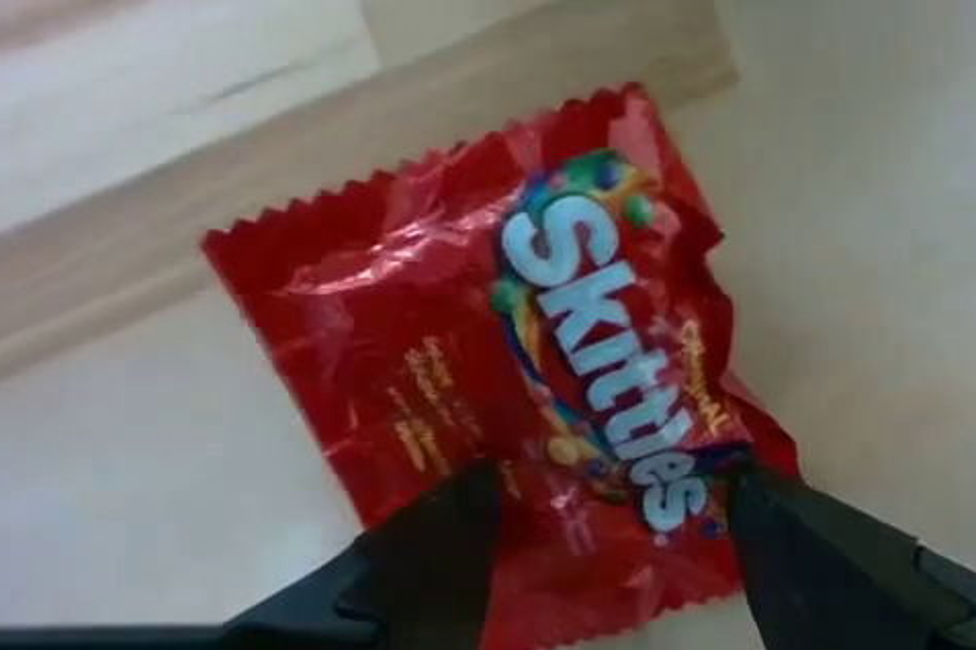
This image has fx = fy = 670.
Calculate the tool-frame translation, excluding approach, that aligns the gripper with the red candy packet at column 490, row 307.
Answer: left: 0.8 in, up: 1.3 in
